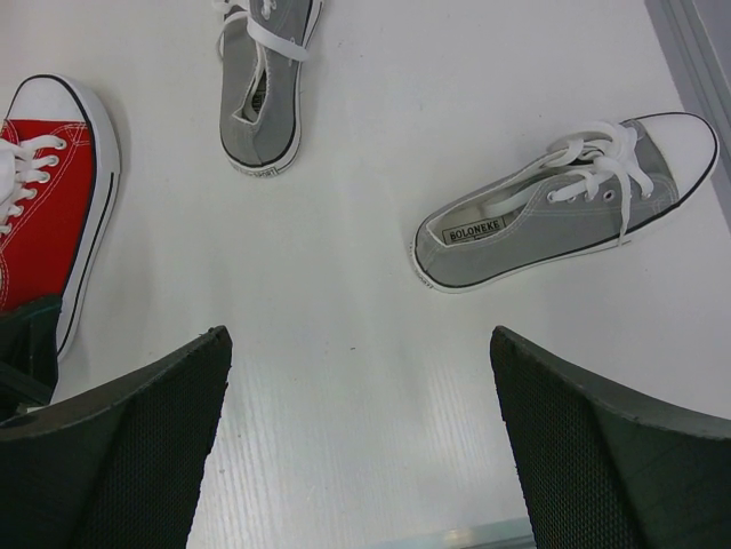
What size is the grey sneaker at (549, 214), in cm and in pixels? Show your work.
Real span ≈ 24.4 cm
Endpoints: (425, 282), (710, 128)
Span in the image = √((710 − 425)² + (282 − 128)²) = 324 px
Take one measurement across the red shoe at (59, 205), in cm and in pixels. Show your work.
Real span ≈ 22.8 cm
Endpoints: (59, 77), (59, 357)
Span in the image = 357 − 77 = 280 px
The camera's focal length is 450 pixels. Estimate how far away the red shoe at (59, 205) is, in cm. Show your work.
Depth = focal length × real span / span in the image = 450 × 22.8 / 280 = 36.6 cm
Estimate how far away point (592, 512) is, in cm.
8.3
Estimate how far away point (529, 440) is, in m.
0.114
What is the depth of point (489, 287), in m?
0.356
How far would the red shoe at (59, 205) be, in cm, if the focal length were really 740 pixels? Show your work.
Depth = focal length × real span / span in the image = 740 × 22.8 / 280 = 60.3 cm
